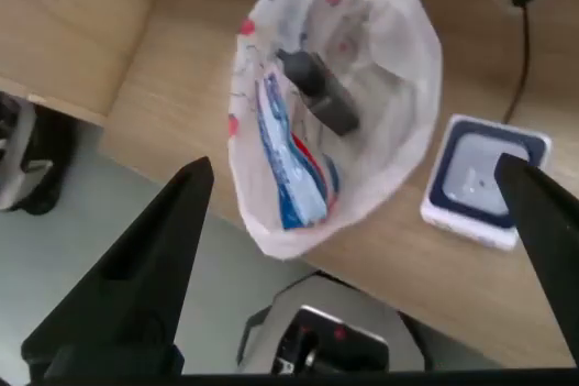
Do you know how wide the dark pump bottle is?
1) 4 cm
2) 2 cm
1)
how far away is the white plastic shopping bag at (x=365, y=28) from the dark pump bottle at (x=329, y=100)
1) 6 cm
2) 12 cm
2)
